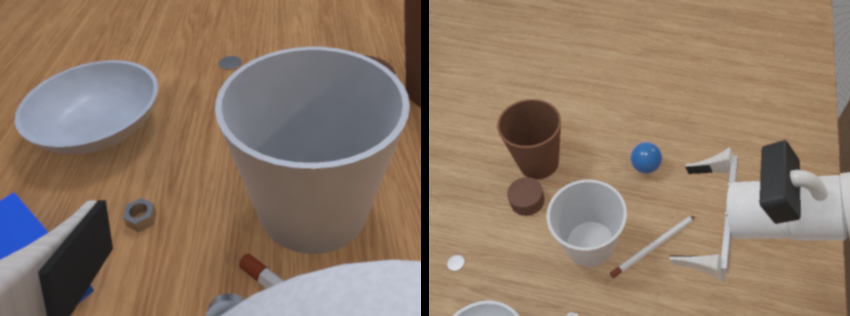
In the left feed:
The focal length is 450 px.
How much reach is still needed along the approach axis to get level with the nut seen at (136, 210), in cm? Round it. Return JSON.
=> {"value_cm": 14}
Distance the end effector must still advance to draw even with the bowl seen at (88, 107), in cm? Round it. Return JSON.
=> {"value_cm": 24}
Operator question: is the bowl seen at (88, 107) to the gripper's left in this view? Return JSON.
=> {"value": true}
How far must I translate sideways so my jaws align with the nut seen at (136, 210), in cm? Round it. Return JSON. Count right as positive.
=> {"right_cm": -10}
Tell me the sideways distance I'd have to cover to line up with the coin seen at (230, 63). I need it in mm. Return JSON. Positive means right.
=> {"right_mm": -58}
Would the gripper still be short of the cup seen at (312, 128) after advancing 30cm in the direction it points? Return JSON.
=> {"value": false}
